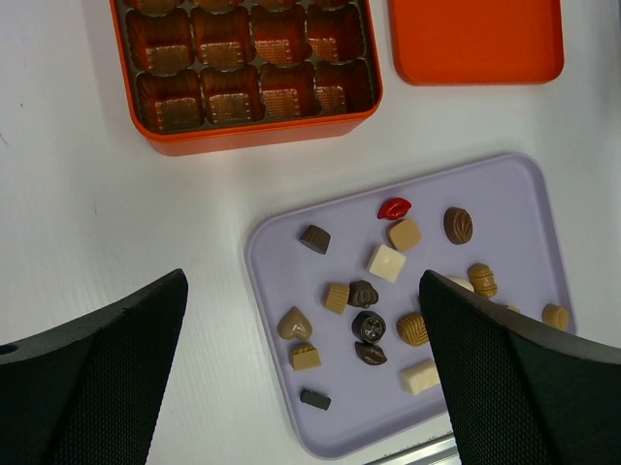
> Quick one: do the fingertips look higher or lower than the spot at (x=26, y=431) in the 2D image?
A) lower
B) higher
B
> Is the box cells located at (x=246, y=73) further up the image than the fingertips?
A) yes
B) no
A
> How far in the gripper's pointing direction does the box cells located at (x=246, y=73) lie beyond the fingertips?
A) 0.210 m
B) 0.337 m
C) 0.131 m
A
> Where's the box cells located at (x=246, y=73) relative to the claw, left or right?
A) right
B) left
B
